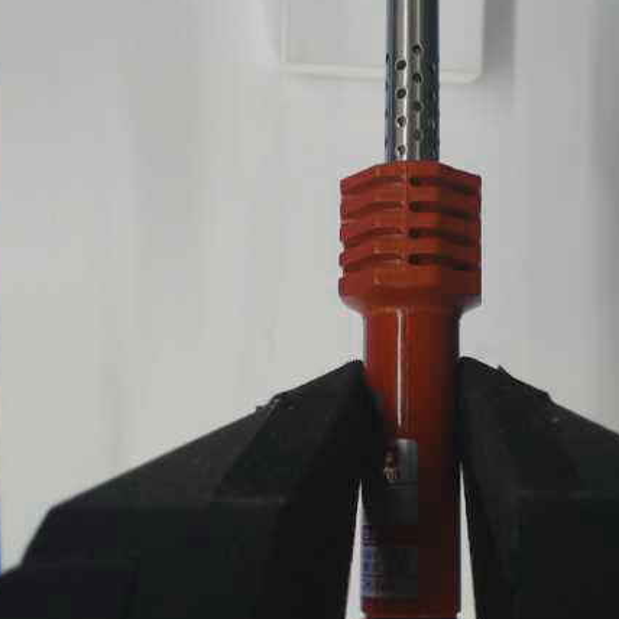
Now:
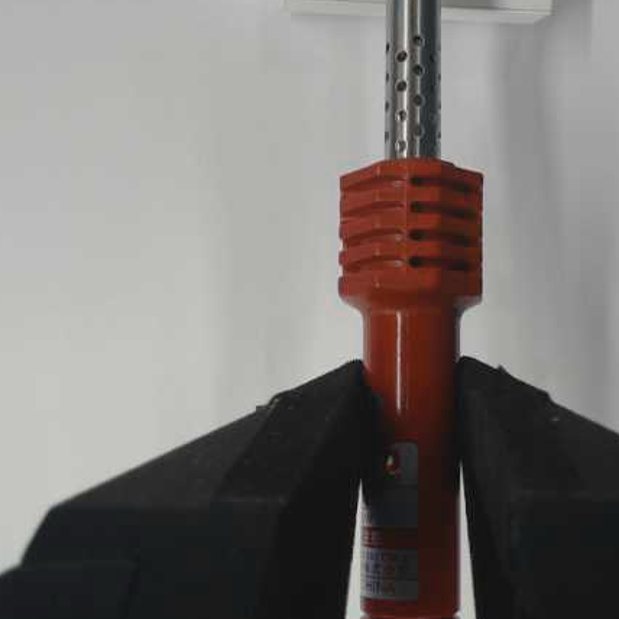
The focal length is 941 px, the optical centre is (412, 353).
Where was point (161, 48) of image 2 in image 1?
[199, 108]
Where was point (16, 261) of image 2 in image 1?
[83, 266]
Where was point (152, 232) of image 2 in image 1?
[188, 246]
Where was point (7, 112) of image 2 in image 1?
[82, 154]
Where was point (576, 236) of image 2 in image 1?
[512, 253]
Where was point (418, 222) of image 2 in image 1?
moved
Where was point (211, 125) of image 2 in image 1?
[235, 165]
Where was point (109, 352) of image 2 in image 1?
[151, 338]
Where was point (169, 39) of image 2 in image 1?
[205, 102]
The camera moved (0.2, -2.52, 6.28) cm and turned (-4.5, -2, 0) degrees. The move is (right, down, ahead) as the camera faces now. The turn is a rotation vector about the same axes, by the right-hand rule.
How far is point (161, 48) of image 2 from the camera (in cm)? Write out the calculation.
Match in image 1: (199, 108)
Lens distortion: small
Without the rotation = (199, 108) rotated by (4.5, 2, 0) degrees = (229, 29)
Disparity in x = 229 - 161 = 68 px
Pixels from centre = 229 - 412 = -183 px
Depth = (focal length * move right - pixels from centre * move ahead) / disparity = (941 * 0.2 - (-183) * 6.28) / 68 = (188.2 - (-1149.24)) / 68 = 1337.44 / 68 = 19.7 cm
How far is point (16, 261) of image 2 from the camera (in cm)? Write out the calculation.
Match in image 1: (83, 266)
Lens distortion: small
Without the rotation = (83, 266) rotated by (4.5, 2, 0) degrees = (116, 192)
Disparity in x = 116 - 16 = 100 px
Pixels from centre = 116 - 412 = -296 px
Depth = (focal length * move right - pixels from centre * move ahead) / disparity = (941 * 0.2 - (-296) * 6.28) / 100 = (188.2 - (-1858.88)) / 100 = 2047.08 / 100 = 20.5 cm
